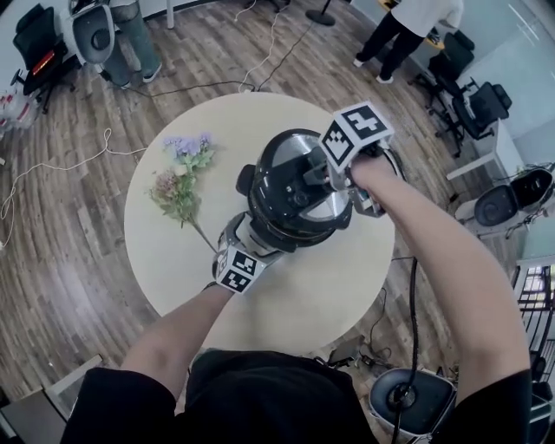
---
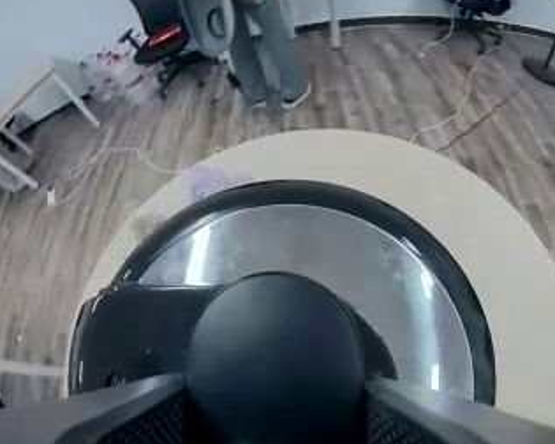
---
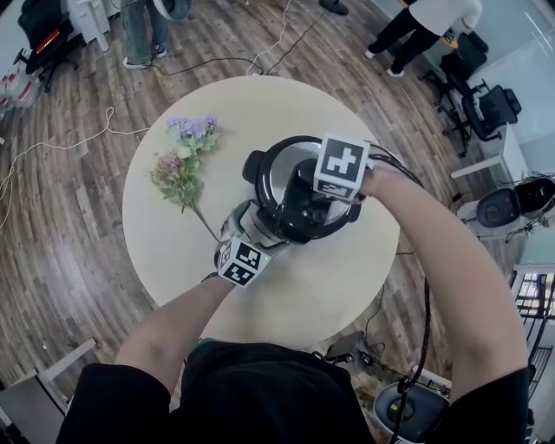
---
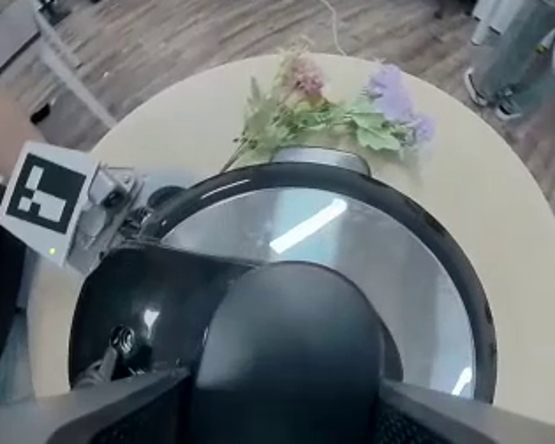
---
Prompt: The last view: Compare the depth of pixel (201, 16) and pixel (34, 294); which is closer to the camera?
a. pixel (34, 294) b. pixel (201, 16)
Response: a.

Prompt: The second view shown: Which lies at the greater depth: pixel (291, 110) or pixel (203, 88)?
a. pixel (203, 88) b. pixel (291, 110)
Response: a.

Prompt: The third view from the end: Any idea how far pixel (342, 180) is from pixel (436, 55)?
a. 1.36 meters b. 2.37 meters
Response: b.

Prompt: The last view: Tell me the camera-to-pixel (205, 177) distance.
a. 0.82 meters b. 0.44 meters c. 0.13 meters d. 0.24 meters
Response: b.

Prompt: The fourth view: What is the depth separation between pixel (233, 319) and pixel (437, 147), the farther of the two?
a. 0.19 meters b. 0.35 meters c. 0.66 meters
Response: b.

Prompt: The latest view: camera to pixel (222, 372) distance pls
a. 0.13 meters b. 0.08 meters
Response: b.

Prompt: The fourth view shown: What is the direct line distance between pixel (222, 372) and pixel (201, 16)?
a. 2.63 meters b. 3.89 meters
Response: a.

